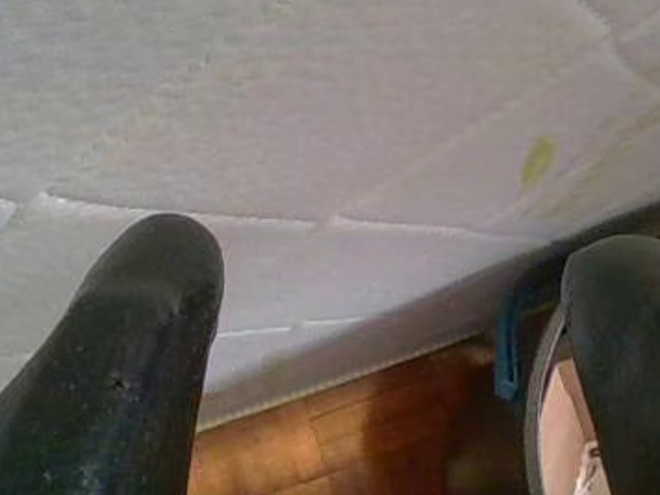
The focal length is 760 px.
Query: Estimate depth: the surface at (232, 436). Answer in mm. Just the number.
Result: 662
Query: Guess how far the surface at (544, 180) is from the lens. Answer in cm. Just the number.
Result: 33.1
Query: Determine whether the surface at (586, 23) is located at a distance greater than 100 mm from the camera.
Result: yep
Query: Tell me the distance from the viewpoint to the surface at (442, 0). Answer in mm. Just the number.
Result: 168
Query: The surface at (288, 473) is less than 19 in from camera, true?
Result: nope
